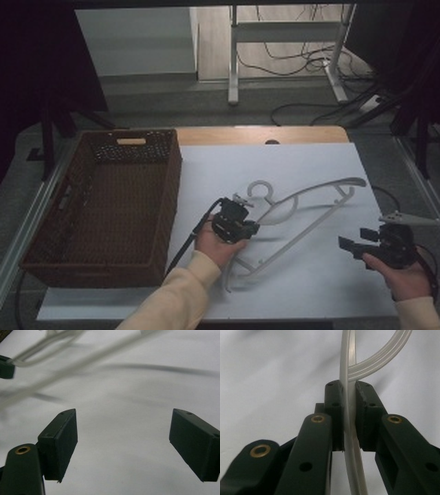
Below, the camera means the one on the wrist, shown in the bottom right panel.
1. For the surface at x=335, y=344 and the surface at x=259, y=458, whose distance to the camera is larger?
surface at x=335, y=344
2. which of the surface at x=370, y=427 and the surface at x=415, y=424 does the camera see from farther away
surface at x=415, y=424
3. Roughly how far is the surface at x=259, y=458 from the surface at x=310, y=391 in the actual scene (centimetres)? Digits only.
9.6
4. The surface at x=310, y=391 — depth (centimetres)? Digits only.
14.9
